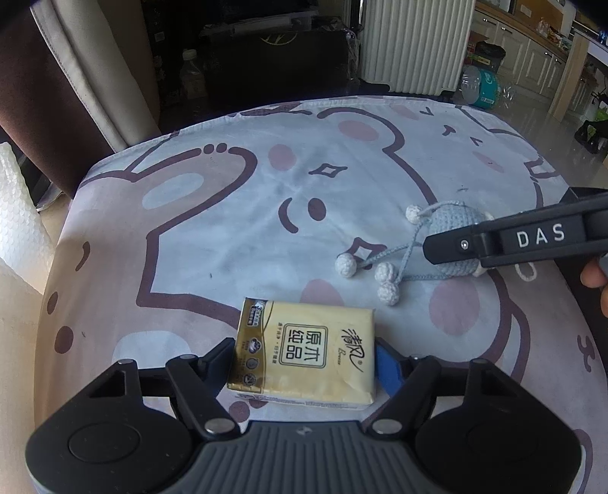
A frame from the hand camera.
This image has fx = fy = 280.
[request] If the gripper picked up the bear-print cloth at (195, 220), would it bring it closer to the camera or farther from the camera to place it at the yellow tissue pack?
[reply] closer
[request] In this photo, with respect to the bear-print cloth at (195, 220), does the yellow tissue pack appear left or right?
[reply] right
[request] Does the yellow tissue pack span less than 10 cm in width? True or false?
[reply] true
